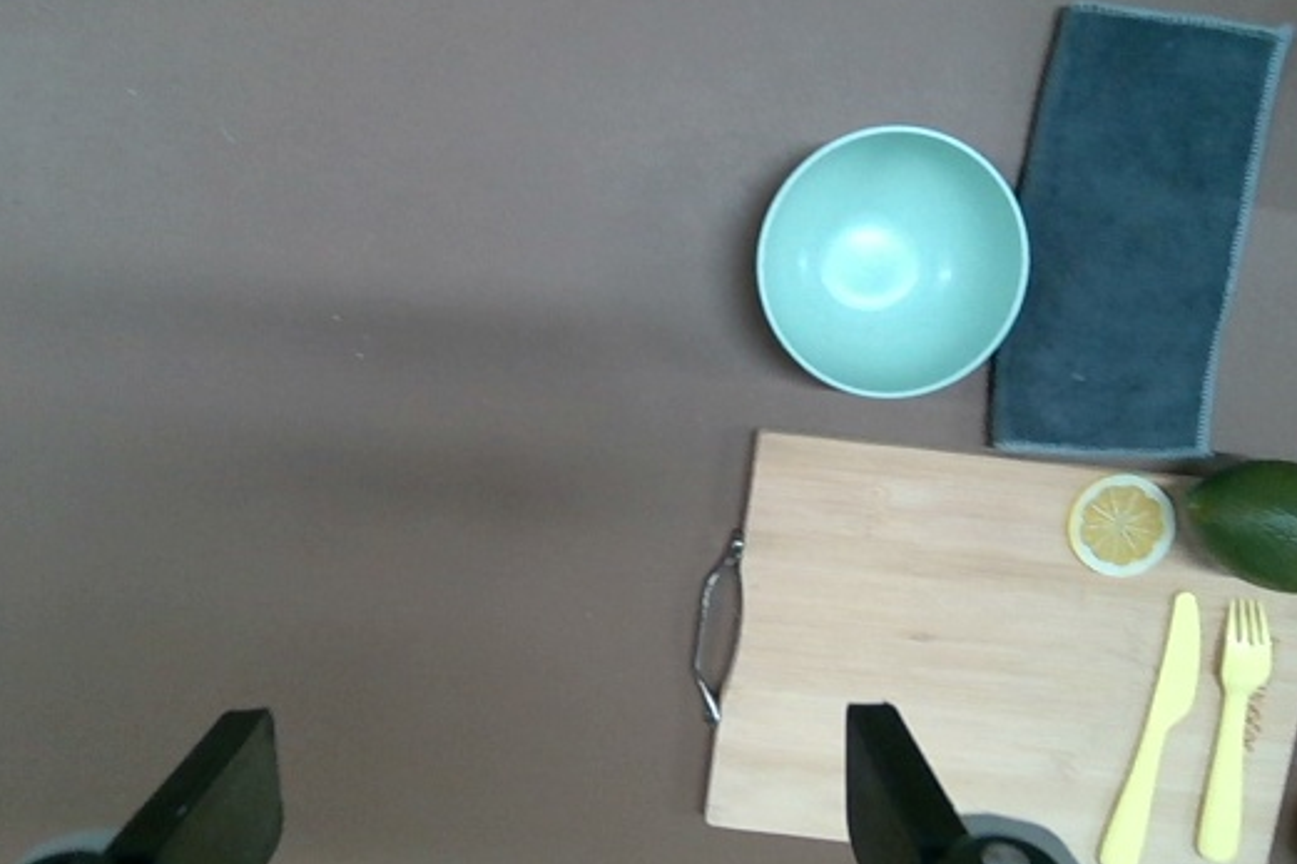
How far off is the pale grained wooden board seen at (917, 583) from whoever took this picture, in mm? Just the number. 537
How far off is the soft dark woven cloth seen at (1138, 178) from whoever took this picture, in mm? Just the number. 510
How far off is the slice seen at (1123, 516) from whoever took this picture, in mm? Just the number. 529
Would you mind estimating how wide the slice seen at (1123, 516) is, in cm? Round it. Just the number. 6
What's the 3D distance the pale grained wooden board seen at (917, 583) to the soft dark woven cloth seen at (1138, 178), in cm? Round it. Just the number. 25
